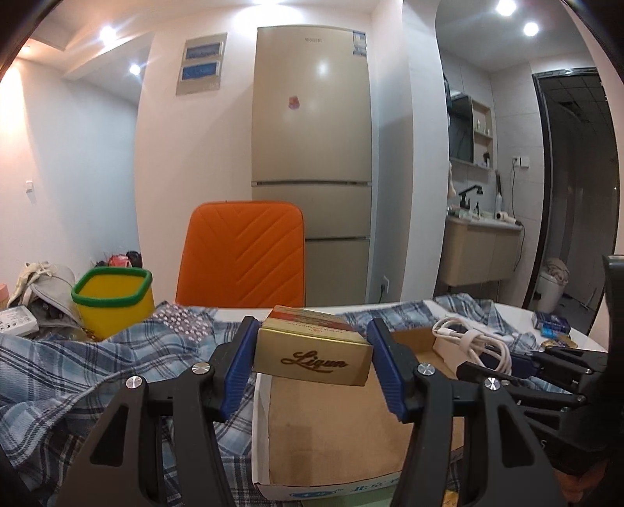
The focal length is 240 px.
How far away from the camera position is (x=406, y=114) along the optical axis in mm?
1037

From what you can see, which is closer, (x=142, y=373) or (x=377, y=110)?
(x=142, y=373)

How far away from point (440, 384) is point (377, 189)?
5.281ft

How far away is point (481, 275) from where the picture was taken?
1.322 meters

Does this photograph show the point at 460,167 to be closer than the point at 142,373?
No

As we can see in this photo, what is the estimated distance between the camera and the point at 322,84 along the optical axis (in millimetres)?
833

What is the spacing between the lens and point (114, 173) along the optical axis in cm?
215.4

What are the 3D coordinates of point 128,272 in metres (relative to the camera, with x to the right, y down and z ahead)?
(-0.306, 0.019, 0.318)

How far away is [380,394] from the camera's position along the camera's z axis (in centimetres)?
23.0

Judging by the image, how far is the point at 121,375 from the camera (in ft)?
0.483

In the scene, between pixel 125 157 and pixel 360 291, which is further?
pixel 125 157

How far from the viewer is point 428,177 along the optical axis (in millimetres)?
1087

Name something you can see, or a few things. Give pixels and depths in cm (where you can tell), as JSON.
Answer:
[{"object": "blue plaid shirt", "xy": [78, 370]}, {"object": "grey cap", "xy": [50, 292]}, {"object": "orange chair", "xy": [241, 253], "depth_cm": 59.1}, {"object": "cable", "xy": [474, 343]}, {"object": "open cardboard box", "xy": [335, 425], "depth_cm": 19.1}, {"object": "gold box", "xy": [312, 351], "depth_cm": 10.1}]

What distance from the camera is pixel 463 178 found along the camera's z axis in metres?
1.546

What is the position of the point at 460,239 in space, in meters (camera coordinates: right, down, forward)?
(0.875, -0.122, 1.206)

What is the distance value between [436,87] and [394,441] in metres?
1.502

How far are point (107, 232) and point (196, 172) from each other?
2030mm

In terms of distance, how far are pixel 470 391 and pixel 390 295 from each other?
4.643ft
